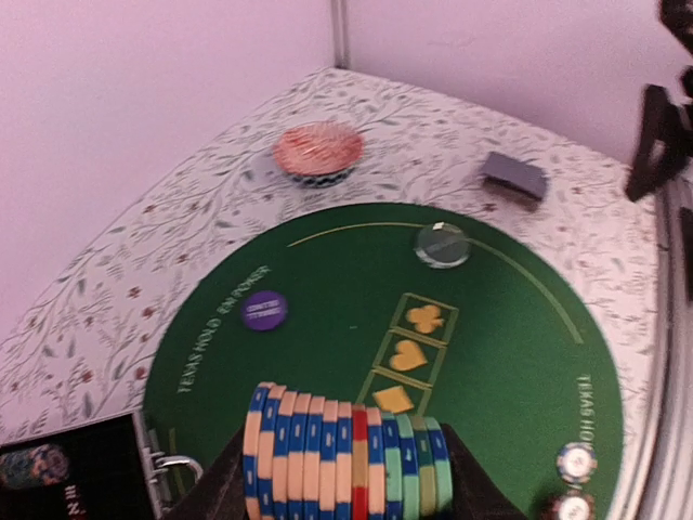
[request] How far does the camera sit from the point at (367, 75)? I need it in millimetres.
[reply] I'd say 701 mm.
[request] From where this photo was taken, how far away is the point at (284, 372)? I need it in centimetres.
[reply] Close to 32.9 cm.
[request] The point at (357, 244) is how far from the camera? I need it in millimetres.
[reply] It's about 420 mm away.
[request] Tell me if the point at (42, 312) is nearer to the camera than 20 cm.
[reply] Nope
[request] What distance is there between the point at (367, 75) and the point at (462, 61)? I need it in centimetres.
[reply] Close to 19.7 cm.
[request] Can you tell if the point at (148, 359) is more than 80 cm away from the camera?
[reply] Nope
